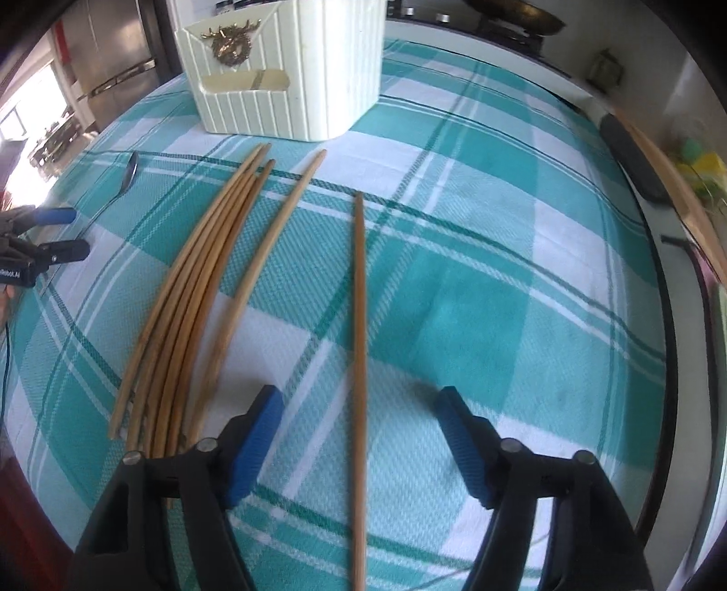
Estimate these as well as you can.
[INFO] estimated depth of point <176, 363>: 11.8cm
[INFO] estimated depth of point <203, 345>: 12.6cm
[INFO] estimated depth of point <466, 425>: 8.4cm
